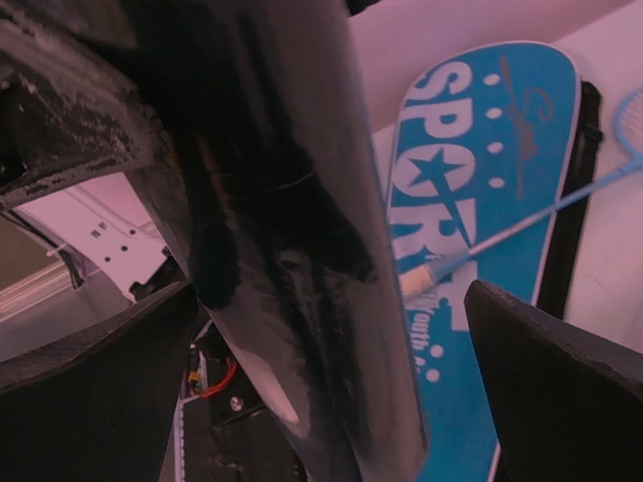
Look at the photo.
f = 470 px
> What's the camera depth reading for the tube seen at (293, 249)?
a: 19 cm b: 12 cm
b
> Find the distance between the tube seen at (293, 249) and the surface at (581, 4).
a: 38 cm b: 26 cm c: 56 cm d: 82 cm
d
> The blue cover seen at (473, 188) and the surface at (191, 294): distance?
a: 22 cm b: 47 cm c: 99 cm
b
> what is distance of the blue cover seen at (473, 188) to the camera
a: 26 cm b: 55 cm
b
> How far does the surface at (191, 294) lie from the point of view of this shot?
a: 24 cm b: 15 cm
b
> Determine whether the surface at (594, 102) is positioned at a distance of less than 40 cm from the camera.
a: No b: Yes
a
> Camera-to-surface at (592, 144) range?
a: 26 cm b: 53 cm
b
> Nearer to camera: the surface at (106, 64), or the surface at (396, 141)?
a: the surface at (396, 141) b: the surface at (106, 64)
b
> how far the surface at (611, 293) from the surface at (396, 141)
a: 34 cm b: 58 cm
a
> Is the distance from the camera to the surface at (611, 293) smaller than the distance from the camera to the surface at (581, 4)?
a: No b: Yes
b
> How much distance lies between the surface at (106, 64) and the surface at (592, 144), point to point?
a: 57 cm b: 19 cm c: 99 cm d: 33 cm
a
